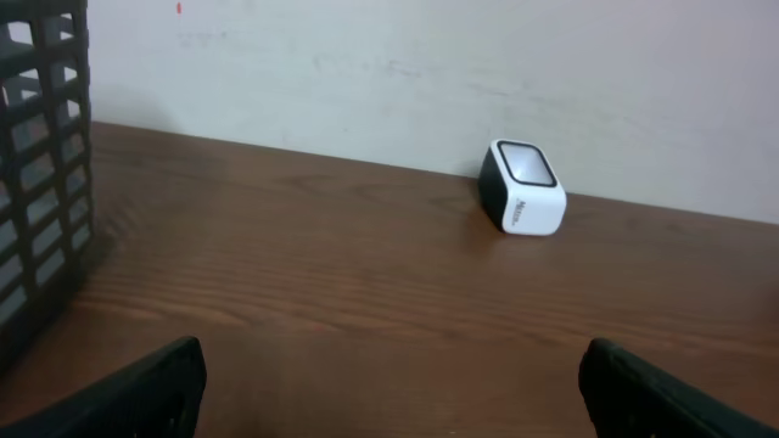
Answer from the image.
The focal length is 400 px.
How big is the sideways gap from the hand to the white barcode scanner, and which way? 0.157 meters right, more or less.
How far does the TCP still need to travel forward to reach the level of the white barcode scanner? 0.383 meters more.
